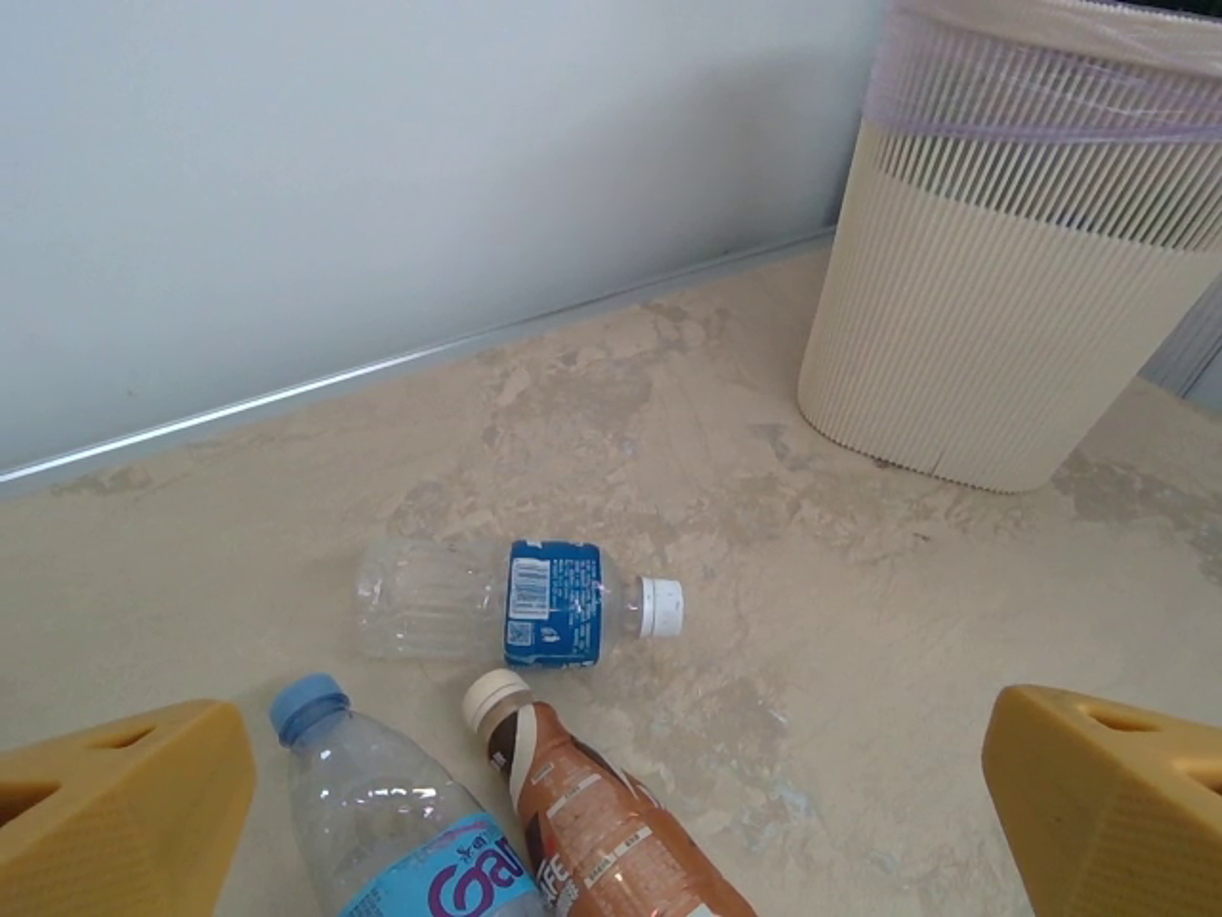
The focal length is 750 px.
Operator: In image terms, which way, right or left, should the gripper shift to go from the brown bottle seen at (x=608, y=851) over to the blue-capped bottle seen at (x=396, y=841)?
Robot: left
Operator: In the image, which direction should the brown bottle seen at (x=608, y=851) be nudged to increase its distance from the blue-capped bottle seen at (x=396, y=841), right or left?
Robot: right
